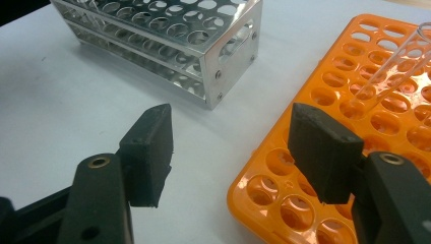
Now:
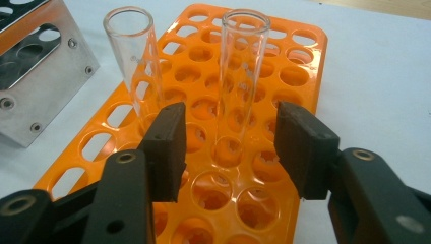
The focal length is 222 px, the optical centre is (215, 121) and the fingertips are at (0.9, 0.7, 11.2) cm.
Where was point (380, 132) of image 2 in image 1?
out of view
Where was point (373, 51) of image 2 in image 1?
out of view
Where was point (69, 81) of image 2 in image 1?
[242, 65]
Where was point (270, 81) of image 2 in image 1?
out of view
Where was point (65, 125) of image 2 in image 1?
[237, 98]
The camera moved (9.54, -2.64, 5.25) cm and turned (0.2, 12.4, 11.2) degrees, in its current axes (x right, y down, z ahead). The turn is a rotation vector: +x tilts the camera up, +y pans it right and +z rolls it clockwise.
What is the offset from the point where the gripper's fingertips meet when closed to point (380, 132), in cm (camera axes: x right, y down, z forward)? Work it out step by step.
Match in image 1: out of view, so can't triangulate
Estimated depth ≈ 17.9 cm
Right of the camera ≈ 13.5 cm
Down from the camera ≈ 0.9 cm
From the fingertips = (right, down, depth) − fingertips = (13.5, 0.9, 17.9) − (0.9, 0.7, 11.2) = (12.6, 0.2, 6.7) cm
If I closed now, would that point be between the fingertips? no
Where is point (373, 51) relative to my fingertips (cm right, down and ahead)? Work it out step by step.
Match in image 1: out of view, so can't triangulate
Estimated depth ≈ 23.4 cm
Right of the camera ≈ 16.9 cm
Down from the camera ≈ -7.5 cm
From the fingertips = (right, down, depth) − fingertips = (16.9, -7.5, 23.4) − (0.9, 0.7, 11.2) = (16.0, -8.2, 12.2) cm
If I closed now, would that point be between the fingertips? no
